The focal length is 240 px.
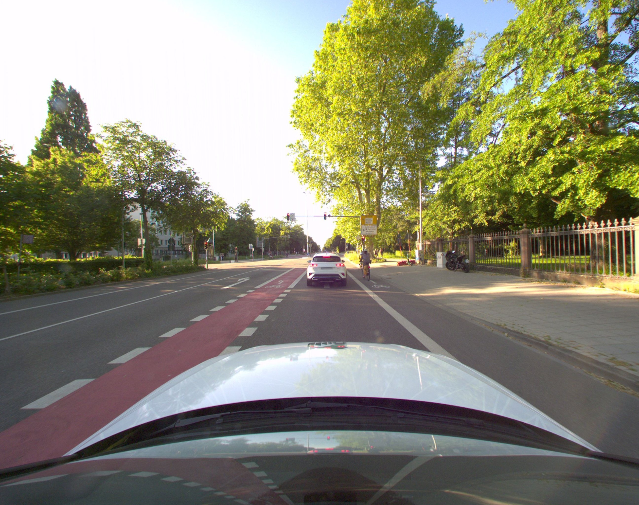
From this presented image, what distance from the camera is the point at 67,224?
21.2 metres

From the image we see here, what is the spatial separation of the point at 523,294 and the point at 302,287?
7.63 m

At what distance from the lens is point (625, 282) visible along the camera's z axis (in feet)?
21.9

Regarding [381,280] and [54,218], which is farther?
[54,218]

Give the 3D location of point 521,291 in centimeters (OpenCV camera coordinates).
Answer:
(622, 126, 751)

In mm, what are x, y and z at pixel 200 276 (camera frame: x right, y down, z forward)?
(-8926, 1812, 17224)

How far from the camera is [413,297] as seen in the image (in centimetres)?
814

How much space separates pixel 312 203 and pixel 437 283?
2089 cm

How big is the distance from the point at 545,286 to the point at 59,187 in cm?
3137

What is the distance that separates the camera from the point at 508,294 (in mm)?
7272

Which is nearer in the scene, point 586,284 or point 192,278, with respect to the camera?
point 586,284

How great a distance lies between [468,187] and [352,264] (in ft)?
60.1

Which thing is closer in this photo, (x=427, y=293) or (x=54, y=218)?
(x=427, y=293)

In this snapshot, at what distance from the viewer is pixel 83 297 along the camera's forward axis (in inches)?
374

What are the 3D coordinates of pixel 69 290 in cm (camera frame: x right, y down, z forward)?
(-1267, 195, 1191)

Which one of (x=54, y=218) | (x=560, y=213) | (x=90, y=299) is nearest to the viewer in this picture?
(x=560, y=213)

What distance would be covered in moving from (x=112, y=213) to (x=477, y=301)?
917 inches

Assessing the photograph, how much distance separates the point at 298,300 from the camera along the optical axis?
7.70 metres

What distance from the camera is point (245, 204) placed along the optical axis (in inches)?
2642

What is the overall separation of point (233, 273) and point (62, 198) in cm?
1465

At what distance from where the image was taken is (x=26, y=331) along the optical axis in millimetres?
5022

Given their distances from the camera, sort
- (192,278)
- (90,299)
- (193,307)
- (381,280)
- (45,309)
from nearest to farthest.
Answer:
(193,307) → (45,309) → (90,299) → (381,280) → (192,278)

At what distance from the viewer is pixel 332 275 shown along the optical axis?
410 inches
